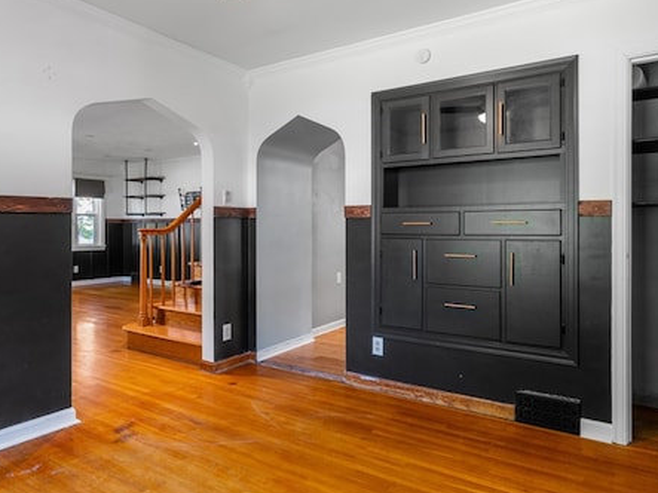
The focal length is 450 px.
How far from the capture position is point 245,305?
415cm

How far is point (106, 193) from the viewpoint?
33.2 feet

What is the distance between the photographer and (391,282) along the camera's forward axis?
11.0 ft

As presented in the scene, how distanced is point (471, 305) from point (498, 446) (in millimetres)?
879

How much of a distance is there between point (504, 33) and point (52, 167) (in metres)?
2.97

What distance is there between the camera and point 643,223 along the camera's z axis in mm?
2976

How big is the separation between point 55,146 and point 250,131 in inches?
67.3

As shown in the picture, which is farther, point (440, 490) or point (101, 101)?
point (101, 101)

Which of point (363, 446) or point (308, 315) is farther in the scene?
point (308, 315)

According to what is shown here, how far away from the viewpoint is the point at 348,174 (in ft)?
11.7

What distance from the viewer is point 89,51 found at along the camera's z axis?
2927mm

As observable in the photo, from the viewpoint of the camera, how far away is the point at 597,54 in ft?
8.36

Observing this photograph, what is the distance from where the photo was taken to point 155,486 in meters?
2.18

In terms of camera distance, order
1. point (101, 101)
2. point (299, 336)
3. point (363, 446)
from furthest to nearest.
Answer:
1. point (299, 336)
2. point (101, 101)
3. point (363, 446)

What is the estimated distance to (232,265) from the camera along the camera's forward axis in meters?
4.00

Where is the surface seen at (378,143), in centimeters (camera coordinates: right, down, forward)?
(38, -79, 337)

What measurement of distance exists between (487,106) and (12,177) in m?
2.93

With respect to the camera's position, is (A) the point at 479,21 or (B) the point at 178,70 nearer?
(A) the point at 479,21

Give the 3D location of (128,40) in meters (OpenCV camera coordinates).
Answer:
(-1.39, -1.44, 3.14)

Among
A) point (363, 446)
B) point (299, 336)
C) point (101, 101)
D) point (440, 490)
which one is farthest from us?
point (299, 336)

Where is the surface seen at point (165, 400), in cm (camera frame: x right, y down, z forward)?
(-116, 109, 327)

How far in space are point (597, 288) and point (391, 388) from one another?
5.21 ft

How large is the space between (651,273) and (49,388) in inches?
155
